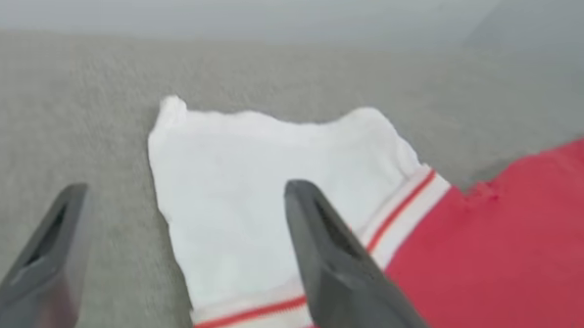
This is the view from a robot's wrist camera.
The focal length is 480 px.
The depth at the point at (38, 113) is 25.3 cm.
The distance of the point at (545, 267) from the point at (157, 290) is about 23.5 cm.
The estimated depth of the point at (480, 133) from the camera is 40.5 cm.
Comparing how far the point at (158, 113) and the point at (157, 290) are from the camera, the farther is the point at (158, 113).
Checking the point at (545, 267) against the point at (116, 299), the one with less depth is the point at (116, 299).
The distance from the point at (116, 299) to the point at (38, 113) is 12.1 cm.
